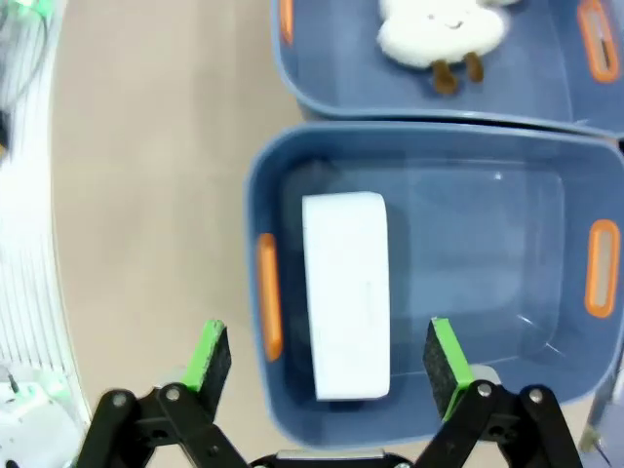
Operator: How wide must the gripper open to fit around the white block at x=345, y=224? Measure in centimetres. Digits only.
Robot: 4.9
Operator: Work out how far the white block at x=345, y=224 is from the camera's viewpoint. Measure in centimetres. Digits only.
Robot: 20.3
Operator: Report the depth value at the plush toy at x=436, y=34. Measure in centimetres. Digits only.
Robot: 21.8
